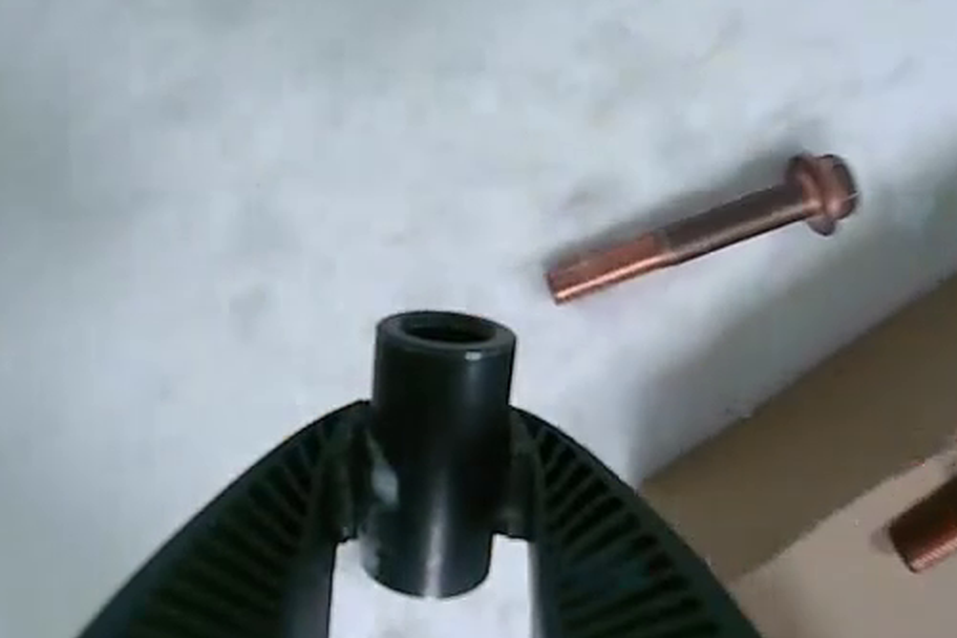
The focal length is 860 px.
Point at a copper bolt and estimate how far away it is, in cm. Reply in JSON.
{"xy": [816, 191], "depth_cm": 19.5}
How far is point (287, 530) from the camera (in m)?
0.105
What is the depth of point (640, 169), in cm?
20.0
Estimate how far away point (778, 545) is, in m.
0.201
